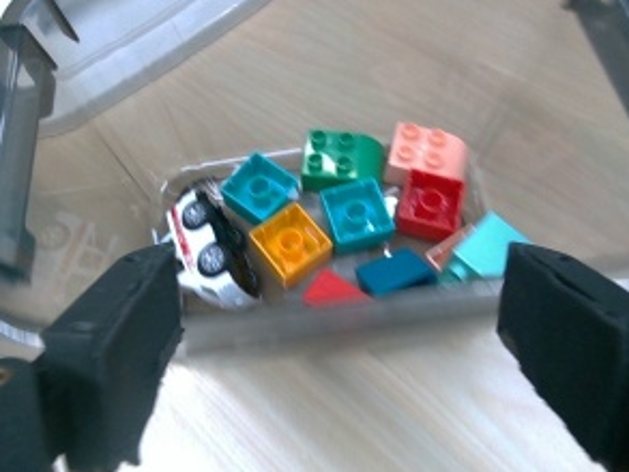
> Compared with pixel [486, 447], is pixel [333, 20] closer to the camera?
nope
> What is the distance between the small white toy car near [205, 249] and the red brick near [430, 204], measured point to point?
12.6 cm
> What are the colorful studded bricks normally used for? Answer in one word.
Building
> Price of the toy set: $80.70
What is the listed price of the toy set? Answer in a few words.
$80.70
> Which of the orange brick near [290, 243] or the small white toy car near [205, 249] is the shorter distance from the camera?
the small white toy car
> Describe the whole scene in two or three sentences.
A clear plastic container on a pale wood-look surface holds colorful toy building bricks and a small black-and-white toy car lying on its side. Two dark gripper fingers reach in from the lower left and lower right.
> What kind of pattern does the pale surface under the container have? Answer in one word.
Woodgrain
